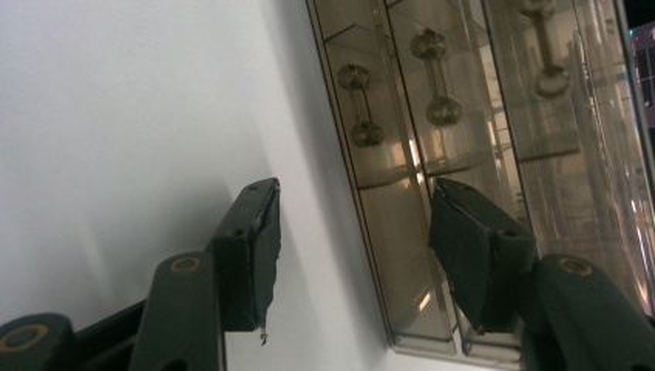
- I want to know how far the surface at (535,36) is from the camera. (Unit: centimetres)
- Approximately 11.0 centimetres.
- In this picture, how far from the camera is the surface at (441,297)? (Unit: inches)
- That's 5.7 inches.
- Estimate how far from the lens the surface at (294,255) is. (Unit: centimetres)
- The surface at (294,255) sits about 13.0 centimetres away.
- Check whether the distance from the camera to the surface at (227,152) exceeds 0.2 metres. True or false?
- false
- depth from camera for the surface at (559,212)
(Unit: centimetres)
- About 11.6 centimetres.
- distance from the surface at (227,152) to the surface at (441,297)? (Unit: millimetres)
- Just about 106 millimetres.
